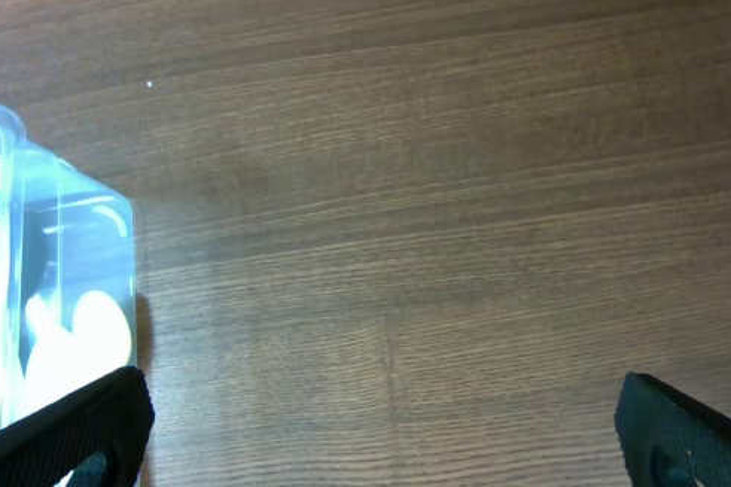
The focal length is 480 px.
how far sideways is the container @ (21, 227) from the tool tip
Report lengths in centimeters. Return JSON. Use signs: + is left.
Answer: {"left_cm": 22.2}
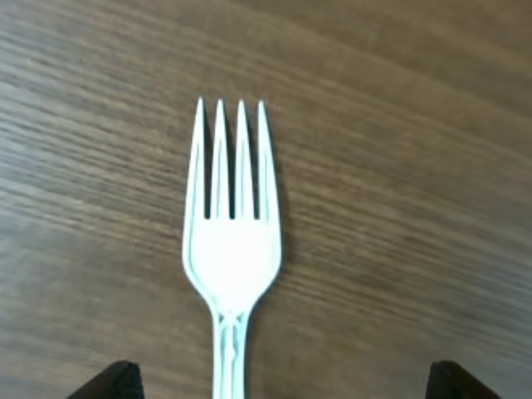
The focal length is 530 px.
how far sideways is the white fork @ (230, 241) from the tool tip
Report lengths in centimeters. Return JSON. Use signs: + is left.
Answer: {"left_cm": 1.7}
